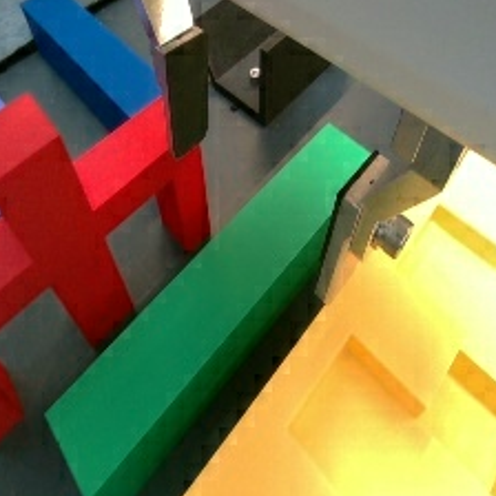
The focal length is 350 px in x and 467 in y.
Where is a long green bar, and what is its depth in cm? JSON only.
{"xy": [140, 399], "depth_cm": 15.0}
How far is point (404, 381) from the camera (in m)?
0.130
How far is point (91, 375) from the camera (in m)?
0.157
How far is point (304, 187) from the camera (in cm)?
19.8
